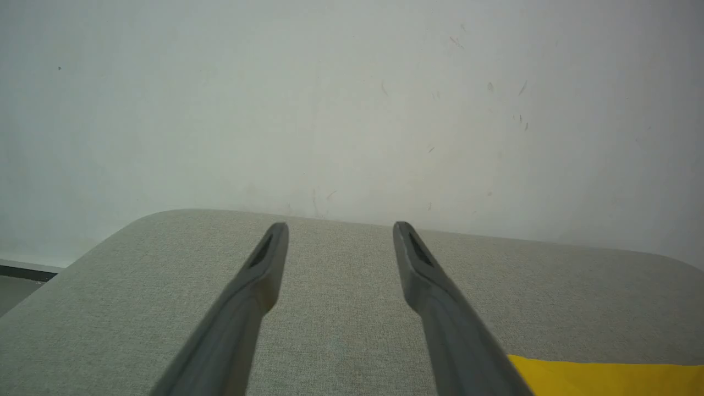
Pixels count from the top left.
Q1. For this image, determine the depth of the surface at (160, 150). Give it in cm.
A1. 59.0 cm

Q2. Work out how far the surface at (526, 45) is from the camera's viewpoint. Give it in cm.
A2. 46.9 cm

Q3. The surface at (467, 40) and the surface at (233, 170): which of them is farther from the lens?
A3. the surface at (233, 170)

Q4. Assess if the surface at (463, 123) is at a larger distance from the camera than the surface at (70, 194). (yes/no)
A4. no

